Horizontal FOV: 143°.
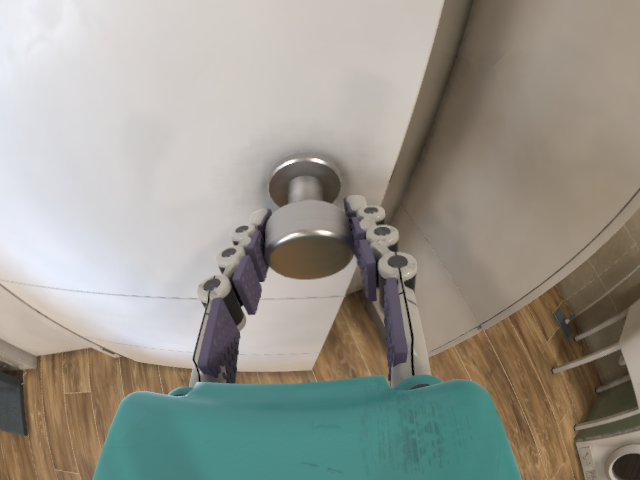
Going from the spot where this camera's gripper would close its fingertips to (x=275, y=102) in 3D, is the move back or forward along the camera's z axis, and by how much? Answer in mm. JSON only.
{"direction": "back", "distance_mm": 27}

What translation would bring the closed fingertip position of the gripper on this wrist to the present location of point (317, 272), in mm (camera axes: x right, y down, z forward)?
(5, 23, -5)

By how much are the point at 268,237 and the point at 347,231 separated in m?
0.040

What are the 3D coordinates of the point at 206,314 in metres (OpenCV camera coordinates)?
(-0.041, 0.027, 0.083)

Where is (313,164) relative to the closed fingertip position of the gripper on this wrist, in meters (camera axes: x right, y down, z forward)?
(0.003, -0.041, 0.001)

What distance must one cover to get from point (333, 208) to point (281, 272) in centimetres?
4.6

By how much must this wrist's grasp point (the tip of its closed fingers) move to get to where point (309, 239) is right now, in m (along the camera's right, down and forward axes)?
(0.002, 0.004, -0.031)

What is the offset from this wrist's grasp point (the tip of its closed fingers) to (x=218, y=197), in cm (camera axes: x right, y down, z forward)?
(-6.7, -2.6, 2.4)

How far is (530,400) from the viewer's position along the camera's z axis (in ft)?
2.890

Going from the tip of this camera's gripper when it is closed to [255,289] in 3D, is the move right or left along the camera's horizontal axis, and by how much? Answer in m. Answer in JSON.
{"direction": "left", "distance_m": 0.024}

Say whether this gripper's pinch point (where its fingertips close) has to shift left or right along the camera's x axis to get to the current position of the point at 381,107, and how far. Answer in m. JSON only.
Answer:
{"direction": "right", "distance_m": 0.041}

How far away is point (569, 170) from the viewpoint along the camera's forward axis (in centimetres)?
25.5

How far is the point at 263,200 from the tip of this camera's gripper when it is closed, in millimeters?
53

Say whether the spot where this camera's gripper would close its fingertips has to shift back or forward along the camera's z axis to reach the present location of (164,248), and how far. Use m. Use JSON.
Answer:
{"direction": "forward", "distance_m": 0.067}

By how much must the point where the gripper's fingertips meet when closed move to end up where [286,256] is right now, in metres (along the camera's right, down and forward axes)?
(-0.010, 0.013, -0.021)

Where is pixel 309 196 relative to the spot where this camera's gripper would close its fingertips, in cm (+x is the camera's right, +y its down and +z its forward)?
(0.0, -2.1, -0.1)

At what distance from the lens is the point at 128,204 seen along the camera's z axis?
0.165 m

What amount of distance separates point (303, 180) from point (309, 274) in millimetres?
57

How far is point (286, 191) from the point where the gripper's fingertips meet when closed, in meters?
0.036

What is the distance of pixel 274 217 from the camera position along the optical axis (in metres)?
0.130
